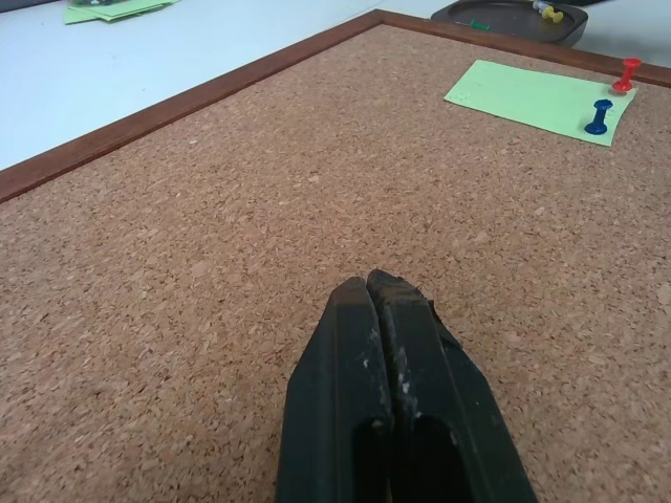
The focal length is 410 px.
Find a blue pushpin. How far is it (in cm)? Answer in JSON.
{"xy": [594, 128], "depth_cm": 16.7}
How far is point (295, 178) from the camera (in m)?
0.151
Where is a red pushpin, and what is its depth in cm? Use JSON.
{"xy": [632, 63], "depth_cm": 18.8}
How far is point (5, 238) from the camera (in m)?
0.134
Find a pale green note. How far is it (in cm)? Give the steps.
Pixel: (556, 104)
Edges: (454, 86), (621, 117)
Size in pixels = √((621 − 454)² + (117 − 86)²) = 170 px
Actual size ≈ 7.3 cm
Distance from the camera = focal length × actual size / size in pixels = 410 × 7.3 / 170 = 17.6 cm
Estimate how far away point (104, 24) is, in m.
0.330
